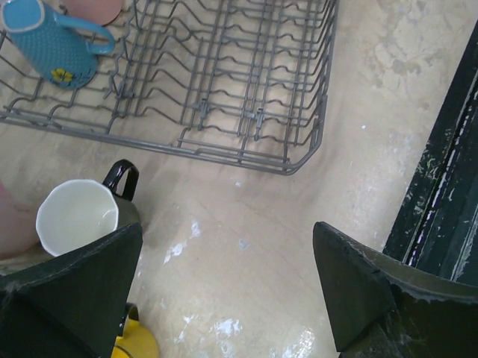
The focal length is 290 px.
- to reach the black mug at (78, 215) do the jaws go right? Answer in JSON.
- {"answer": false}
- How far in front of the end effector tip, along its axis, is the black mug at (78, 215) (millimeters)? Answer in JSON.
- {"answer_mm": 127}
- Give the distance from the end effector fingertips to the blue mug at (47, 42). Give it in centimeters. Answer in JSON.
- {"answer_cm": 36.6}
